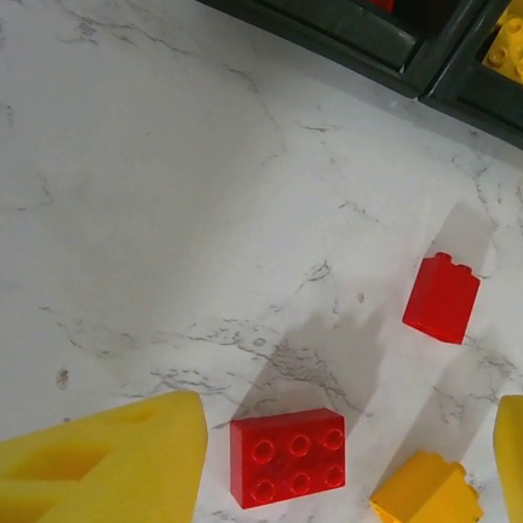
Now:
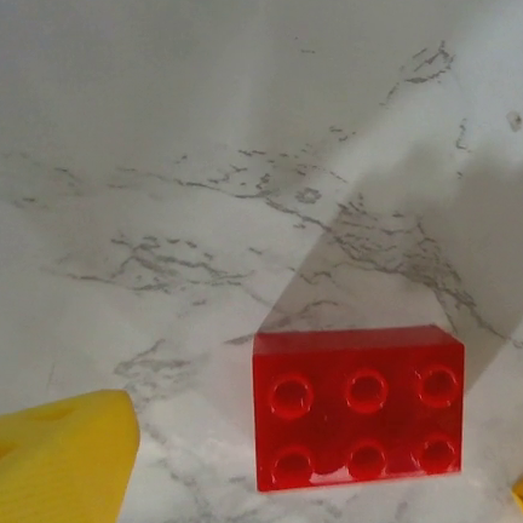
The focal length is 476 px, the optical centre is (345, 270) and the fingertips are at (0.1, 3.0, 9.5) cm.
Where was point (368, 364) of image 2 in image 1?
[300, 430]
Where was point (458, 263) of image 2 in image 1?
[336, 373]
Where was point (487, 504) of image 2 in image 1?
[356, 510]
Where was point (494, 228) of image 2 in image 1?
[353, 353]
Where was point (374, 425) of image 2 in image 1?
[304, 463]
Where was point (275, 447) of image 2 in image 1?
[254, 480]
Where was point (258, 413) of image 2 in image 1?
[245, 462]
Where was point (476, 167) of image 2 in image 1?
[343, 322]
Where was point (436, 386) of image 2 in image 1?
[332, 439]
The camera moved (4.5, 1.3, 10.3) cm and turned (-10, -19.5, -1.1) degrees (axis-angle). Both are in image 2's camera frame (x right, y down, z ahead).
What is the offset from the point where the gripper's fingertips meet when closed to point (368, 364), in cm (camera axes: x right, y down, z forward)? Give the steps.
In image 1: (300, 430)
Lens distortion: small
Without the rotation = (300, 430) rotated by (10, 19.5, 1.1) degrees = (461, 345)
Shift in x = 461 − 368 = 93 px
Pixels from centre = 461 − 345 = 116 px
Depth = (focal length × move right − pixels from centre × move ahead) ÷ shift = (476 × 4.5 − 116 × 10.3) ÷ 93 = (2142 − 1194.8) ÷ 93 = 947.2 ÷ 93 = 10.2 cm
Right of the camera = (x − centre x) × depth ÷ focal length = (368 − 345) × 10.2 ÷ 476 = 0.5 cm
Down from the camera = (y − centre y) × depth ÷ focal length = (364 − 270) × 10.2 ÷ 476 = 2.0 cm
Offset = (right, down, depth) − fingertips = (0.5, 2.0, 10.2) − (0.1, 3.0, 9.5) = (0.4, -1.0, 0.7) cm
Is that point where the fingertips would close? maybe
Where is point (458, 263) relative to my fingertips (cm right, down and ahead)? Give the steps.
In image 1: (336, 373)
Lens distortion: small
Without the rotation = (336, 373) rotated by (10, 19.5, 1.1) degrees = (501, 292)
Shift in x = 501 − 458 = 43 px
Pixels from centre = 501 − 345 = 156 px
Depth = (focal length × move right − pixels from centre × move ahead) ÷ shift = (476 × 4.5 − 156 × 10.3) ÷ 43 = (2142 − 1606.8) ÷ 43 = 535.2 ÷ 43 = 12.4 cm
Right of the camera = (x − centre x) × depth ÷ focal length = (458 − 345) × 12.4 ÷ 476 = 2.9 cm
Down from the camera = (y − centre y) × depth ÷ focal length = (263 − 270) × 12.4 ÷ 476 = -0.2 cm
Offset = (right, down, depth) − fingertips = (2.9, -0.2, 12.4) − (0.1, 3.0, 9.5) = (2.8, -3.2, 2.9) cm
Is that point where the fingertips would close? no
